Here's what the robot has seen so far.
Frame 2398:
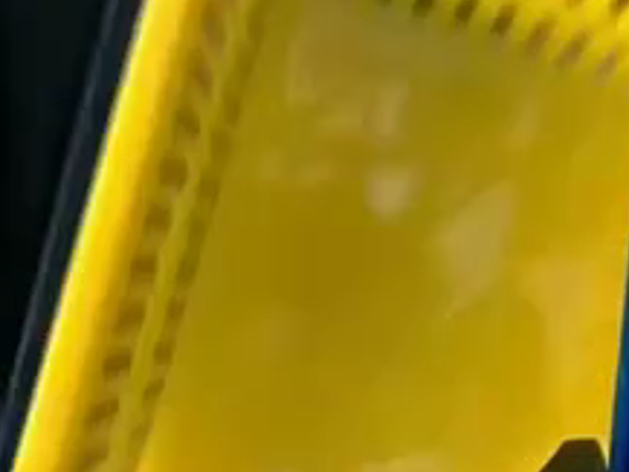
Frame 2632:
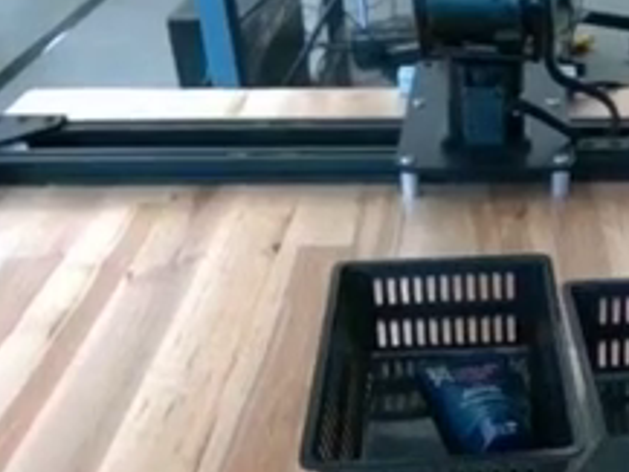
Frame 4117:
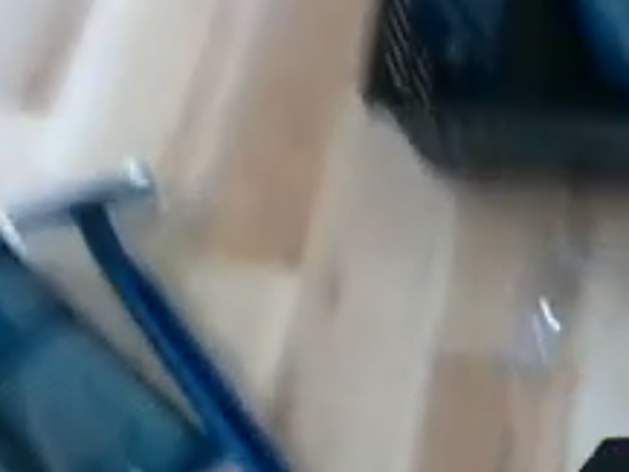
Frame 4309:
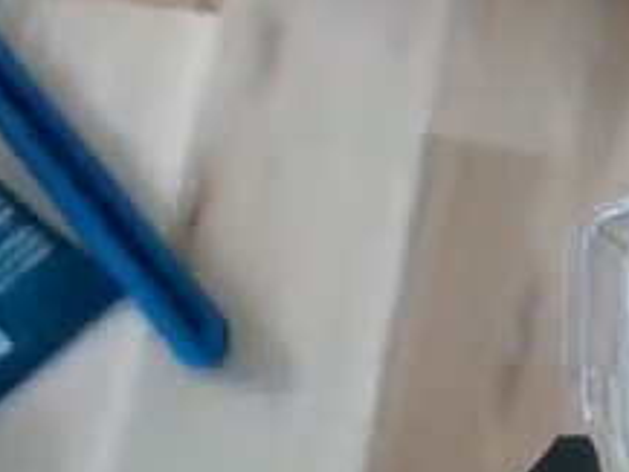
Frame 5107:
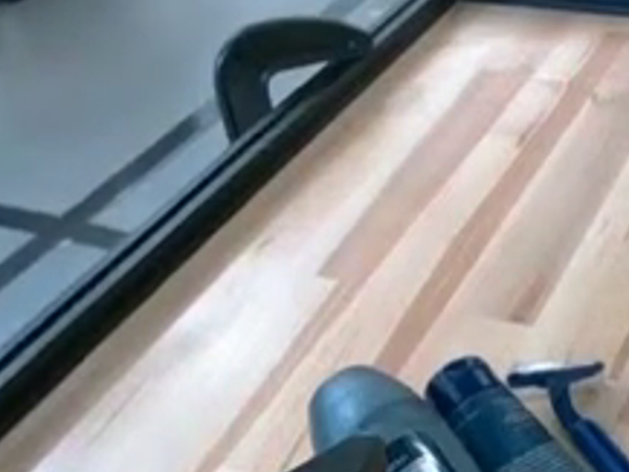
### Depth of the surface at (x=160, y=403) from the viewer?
416 mm

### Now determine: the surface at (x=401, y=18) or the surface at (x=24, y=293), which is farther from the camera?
The surface at (x=24, y=293)

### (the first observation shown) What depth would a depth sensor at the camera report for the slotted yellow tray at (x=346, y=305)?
181 mm

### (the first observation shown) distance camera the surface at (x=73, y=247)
132 mm

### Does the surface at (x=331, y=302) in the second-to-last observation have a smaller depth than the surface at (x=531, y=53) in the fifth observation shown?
Yes

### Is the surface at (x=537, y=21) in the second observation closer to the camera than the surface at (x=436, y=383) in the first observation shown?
No

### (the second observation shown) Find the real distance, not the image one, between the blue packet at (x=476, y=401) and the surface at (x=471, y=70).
294 mm

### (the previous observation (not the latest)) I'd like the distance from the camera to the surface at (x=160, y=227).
190 mm

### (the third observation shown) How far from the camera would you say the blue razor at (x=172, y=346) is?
279 mm

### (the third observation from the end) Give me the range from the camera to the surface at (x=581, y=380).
263 mm

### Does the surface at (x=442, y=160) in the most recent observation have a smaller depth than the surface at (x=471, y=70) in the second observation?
Yes

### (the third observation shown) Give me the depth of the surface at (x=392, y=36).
266 mm

